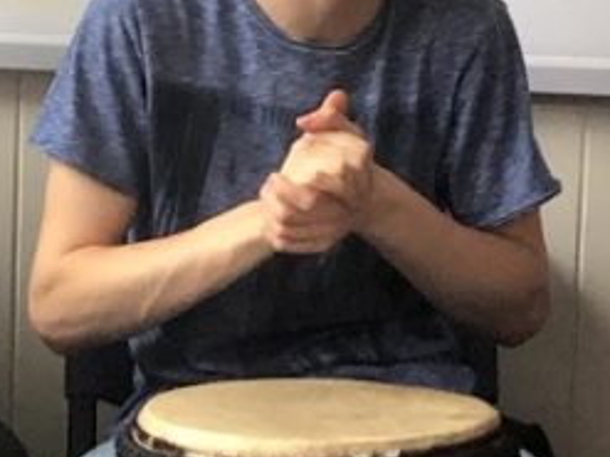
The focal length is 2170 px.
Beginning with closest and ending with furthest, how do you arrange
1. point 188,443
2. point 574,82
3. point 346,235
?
point 188,443 < point 346,235 < point 574,82

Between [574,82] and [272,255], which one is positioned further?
[574,82]

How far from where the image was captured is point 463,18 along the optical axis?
2.39m

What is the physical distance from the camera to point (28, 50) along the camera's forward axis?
2.84 m

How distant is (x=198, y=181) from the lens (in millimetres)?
2370

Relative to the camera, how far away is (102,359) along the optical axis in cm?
245

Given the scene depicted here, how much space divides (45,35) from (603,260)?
787 mm

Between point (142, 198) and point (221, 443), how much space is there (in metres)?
0.50

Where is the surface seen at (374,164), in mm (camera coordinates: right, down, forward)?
(70, -65, 2207)

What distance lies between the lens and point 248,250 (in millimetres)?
2189

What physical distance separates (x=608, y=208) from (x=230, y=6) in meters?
0.71

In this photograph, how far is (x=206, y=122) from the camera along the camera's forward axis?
2.36m

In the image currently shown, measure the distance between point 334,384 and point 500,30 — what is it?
19.0 inches

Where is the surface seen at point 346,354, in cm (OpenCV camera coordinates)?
(5, 14, 237)

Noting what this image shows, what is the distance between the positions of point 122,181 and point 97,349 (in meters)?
0.22

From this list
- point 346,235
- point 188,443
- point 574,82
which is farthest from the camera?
point 574,82

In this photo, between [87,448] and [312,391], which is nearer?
[312,391]

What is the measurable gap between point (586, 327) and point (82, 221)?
833 mm

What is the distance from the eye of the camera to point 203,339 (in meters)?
2.38

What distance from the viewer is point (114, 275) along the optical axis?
2253 millimetres

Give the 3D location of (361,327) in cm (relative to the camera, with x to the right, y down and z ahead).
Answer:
(6, 11, 239)

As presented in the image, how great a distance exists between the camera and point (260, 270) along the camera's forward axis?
2368 mm

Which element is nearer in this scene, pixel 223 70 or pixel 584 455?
pixel 223 70
